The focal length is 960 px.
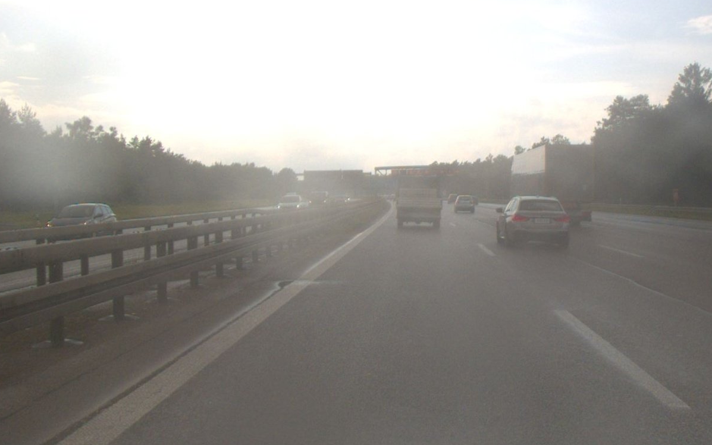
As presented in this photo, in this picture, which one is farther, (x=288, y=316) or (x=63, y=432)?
(x=288, y=316)

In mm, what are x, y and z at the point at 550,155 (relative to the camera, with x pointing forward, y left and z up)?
(47370, -9713, 3195)

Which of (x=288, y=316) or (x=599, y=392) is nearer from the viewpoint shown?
(x=599, y=392)

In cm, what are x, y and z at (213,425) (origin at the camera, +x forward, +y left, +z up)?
(652, 94, -128)

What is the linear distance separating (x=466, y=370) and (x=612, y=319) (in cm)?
400

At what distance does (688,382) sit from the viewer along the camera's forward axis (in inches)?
298

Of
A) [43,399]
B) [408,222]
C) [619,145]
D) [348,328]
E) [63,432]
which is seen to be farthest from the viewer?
[619,145]

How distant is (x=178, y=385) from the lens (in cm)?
783

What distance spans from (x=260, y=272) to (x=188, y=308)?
5.84 metres

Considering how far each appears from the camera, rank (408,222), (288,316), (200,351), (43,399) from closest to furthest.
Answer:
(43,399)
(200,351)
(288,316)
(408,222)

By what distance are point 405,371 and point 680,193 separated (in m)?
73.0

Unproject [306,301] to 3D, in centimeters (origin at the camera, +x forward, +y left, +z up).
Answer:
(1413, 71, -109)

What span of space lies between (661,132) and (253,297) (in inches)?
1423

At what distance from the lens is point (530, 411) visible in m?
6.81

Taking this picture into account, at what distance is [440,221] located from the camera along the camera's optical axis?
137 feet

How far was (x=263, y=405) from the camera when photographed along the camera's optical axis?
715 cm

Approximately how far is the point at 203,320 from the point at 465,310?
340 centimetres

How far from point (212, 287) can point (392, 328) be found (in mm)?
5576

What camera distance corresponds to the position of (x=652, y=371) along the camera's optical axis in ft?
27.2

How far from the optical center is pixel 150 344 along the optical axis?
33.8 ft

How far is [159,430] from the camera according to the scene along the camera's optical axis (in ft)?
21.2

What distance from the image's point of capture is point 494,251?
25860 mm
